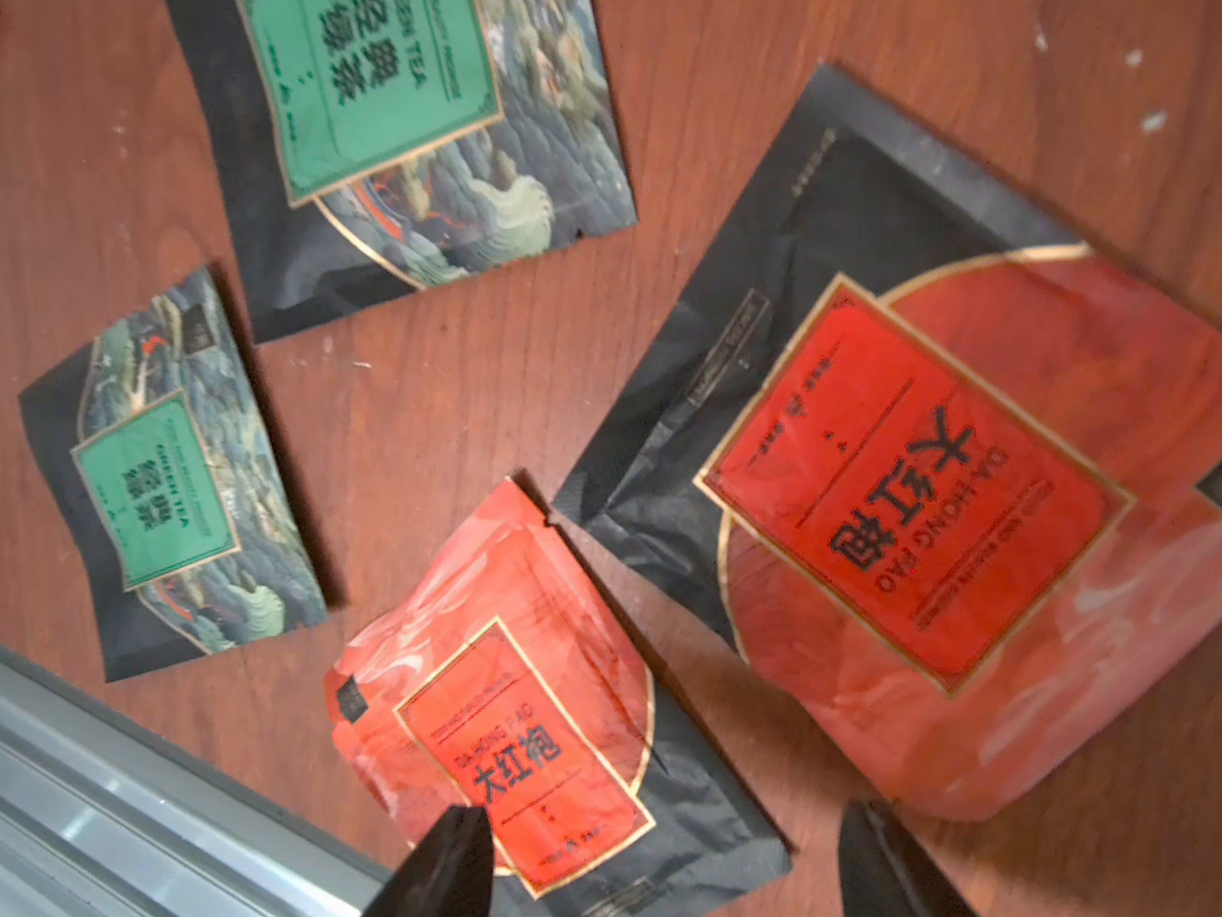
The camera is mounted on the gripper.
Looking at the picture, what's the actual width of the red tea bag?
About 3.6 inches.
